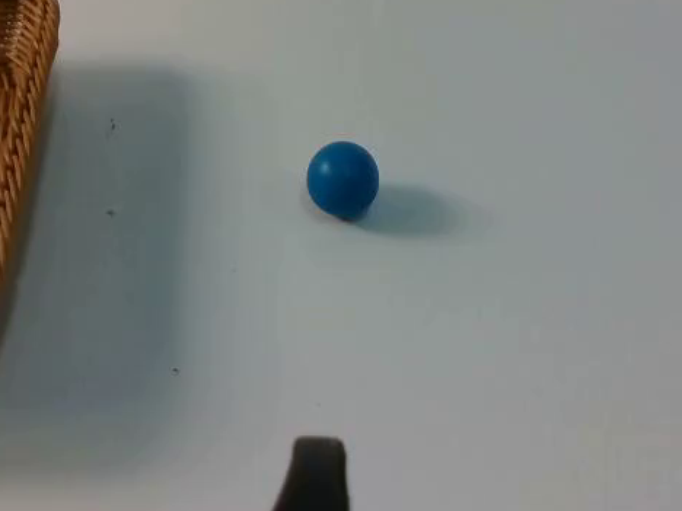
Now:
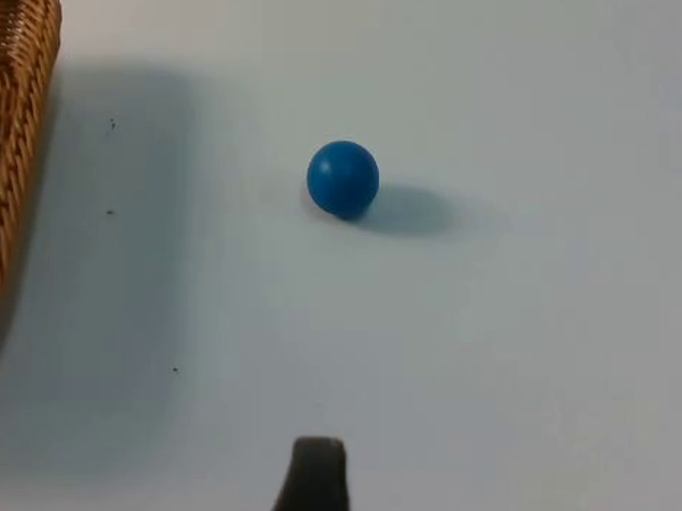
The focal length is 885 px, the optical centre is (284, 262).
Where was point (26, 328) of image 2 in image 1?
[25, 328]
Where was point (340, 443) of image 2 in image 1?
[339, 442]
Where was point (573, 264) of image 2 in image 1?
[573, 263]
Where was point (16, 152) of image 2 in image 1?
[13, 151]
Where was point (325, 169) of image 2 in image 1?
[325, 170]
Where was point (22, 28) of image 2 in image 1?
[20, 29]
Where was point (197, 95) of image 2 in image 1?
[196, 95]
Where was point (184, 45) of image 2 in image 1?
[183, 46]
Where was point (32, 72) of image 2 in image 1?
[30, 72]
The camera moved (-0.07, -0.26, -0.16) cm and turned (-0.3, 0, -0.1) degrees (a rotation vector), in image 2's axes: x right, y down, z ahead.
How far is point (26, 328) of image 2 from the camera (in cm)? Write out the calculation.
Match in image 1: (25, 328)
Lens distortion: small
With the camera's turn undone = (25, 328) rotated by (0.3, 0, 0.1) degrees = (25, 323)
Disparity in y = 323 - 328 = -5 px, too small to triangulate
Estimated depth ≈ 47.7 cm
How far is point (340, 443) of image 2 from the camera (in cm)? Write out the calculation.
Match in image 1: (339, 442)
Lens distortion: small
With the camera's turn undone = (339, 442) rotated by (0.3, 0, 0.1) degrees = (339, 437)
Disparity in y = 437 - 443 = -6 px, too small to triangulate
Estimated depth ≈ 43.4 cm
